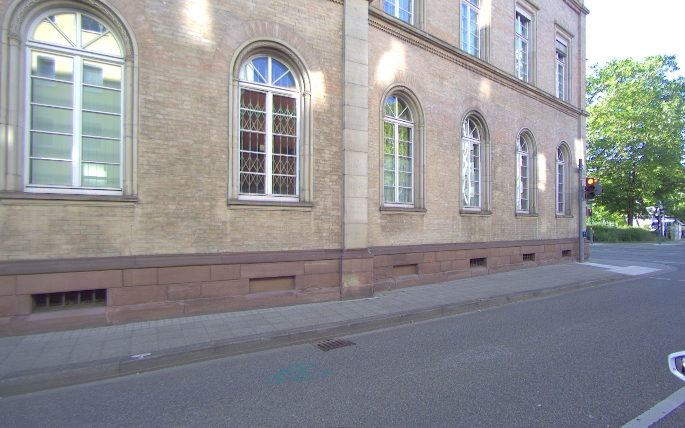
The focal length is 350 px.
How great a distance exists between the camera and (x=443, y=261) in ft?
30.0

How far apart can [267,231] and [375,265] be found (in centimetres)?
262

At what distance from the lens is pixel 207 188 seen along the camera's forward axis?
5.79 metres

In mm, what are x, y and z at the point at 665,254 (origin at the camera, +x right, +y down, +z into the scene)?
(15122, 1718, 16587)

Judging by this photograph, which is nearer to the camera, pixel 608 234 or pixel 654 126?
pixel 654 126

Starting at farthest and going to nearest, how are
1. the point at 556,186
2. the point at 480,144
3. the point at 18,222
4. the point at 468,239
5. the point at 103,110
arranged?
1. the point at 556,186
2. the point at 480,144
3. the point at 468,239
4. the point at 103,110
5. the point at 18,222

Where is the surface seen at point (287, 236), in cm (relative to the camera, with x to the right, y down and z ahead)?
(-105, 35, 643)

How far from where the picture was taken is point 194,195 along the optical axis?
5.71 m

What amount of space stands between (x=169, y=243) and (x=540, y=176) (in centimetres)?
1232

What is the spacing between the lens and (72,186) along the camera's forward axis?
5.14 meters

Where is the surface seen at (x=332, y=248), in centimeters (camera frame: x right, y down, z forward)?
(-24, 60, 685)

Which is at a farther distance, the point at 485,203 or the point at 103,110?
the point at 485,203

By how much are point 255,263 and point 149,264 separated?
5.29 feet

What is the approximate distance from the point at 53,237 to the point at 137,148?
1.61 m

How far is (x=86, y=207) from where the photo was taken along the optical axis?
5050 mm

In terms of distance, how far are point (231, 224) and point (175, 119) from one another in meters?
1.83

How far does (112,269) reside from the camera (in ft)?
16.8

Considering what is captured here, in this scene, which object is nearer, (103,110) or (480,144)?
(103,110)

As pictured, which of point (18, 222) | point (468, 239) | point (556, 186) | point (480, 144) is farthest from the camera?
point (556, 186)

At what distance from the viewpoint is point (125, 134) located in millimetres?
5239

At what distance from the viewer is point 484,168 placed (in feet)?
34.7

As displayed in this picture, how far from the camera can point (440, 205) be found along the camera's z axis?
921cm

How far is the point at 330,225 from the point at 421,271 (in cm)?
296
